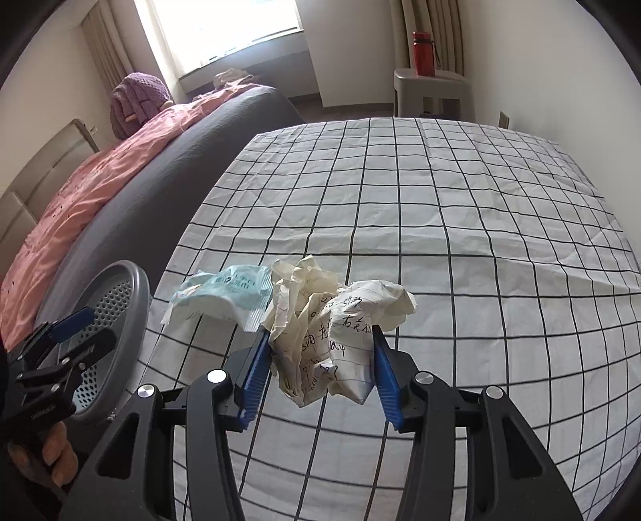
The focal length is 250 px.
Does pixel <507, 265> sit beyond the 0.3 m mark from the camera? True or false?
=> False
